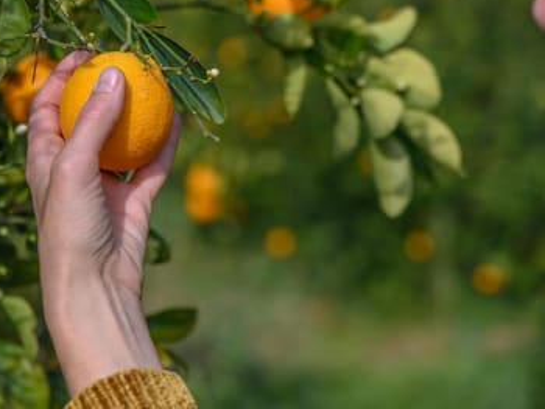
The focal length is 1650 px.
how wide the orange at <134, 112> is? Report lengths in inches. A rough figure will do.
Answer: 3
